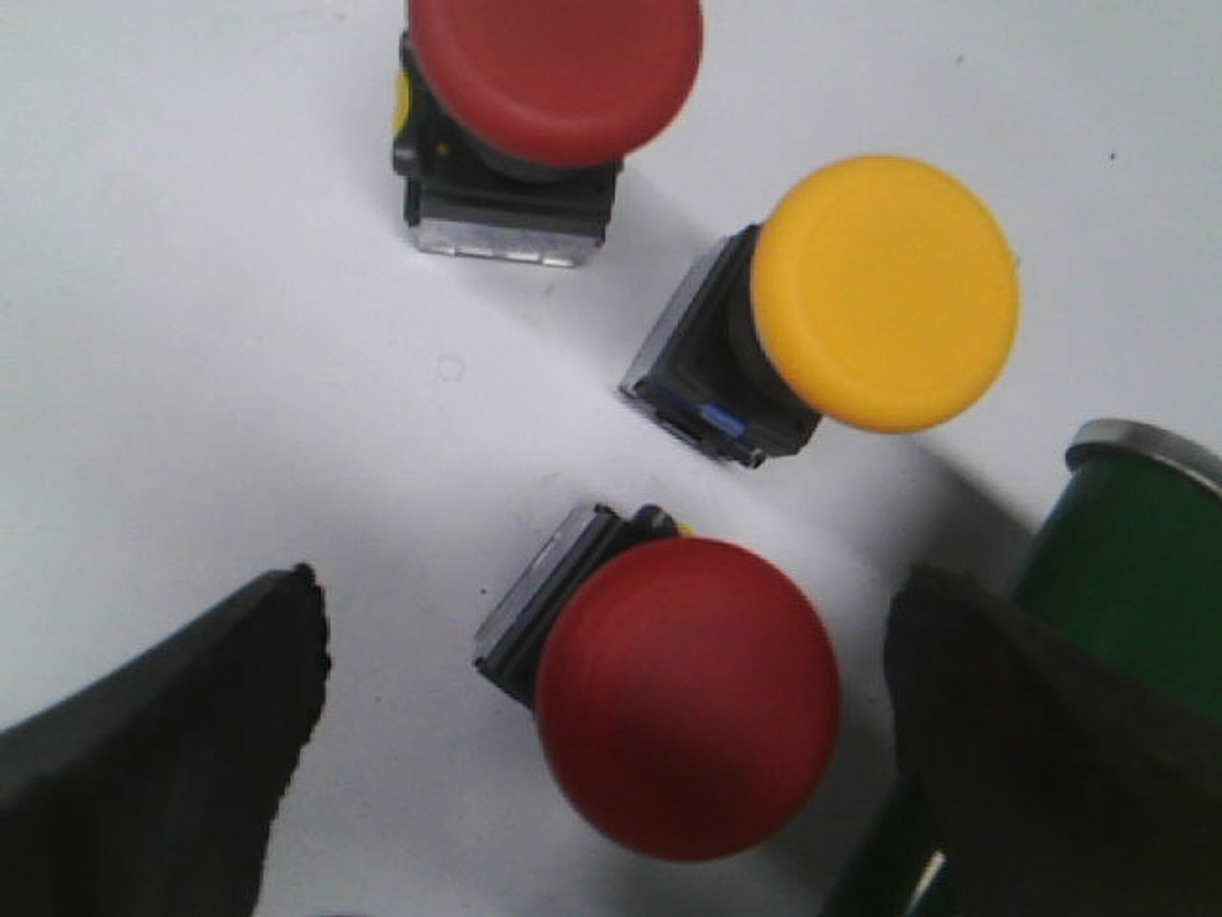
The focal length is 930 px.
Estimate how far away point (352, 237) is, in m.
0.184
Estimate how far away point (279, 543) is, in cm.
17.6
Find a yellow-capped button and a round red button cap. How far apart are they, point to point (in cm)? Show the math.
Yellow-capped button: pixel (884, 285), depth ≈ 12.5 cm
Round red button cap: pixel (690, 686), depth ≈ 11.4 cm
Gap across the image ≈ 5.7 cm
Depth gap = 12.5 - 11.4 = 1.1 cm
Distance = √(gap across the image² + depth gap²) = √(5.7² + 1.1²) = 5.8 cm
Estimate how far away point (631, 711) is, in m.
0.112
